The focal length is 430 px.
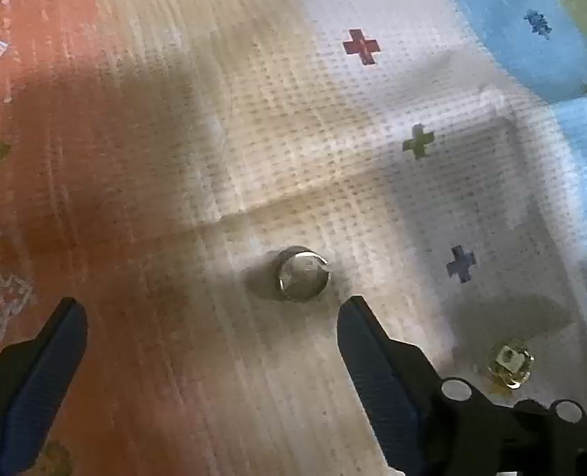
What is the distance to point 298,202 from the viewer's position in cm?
16.5

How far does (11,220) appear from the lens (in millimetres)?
140

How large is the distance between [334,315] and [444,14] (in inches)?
6.91

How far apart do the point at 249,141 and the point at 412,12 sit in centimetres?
12.4

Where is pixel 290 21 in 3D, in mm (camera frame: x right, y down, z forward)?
(2, -103, 187)

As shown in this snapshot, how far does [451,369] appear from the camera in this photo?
0.522 ft

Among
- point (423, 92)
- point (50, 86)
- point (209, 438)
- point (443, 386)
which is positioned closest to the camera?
point (443, 386)

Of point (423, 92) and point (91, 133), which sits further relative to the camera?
point (423, 92)

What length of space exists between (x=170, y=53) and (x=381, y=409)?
0.545ft

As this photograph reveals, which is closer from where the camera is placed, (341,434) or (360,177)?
(341,434)

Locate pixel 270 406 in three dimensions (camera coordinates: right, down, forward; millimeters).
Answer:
(-6, 60, 145)

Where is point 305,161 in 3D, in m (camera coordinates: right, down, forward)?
(0.005, -0.030, 0.168)

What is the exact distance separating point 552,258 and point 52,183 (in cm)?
22.4

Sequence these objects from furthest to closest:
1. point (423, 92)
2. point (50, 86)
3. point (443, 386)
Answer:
1. point (423, 92)
2. point (50, 86)
3. point (443, 386)

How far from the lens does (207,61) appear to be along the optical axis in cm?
17.4

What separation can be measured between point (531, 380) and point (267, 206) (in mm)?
141

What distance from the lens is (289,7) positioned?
190 millimetres

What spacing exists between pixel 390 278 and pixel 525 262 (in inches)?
2.77

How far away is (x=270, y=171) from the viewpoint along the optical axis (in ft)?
0.542

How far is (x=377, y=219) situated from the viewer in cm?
16.9

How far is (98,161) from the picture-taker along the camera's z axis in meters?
0.154

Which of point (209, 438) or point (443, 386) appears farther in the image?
point (209, 438)

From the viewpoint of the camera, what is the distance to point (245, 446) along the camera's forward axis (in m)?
0.139
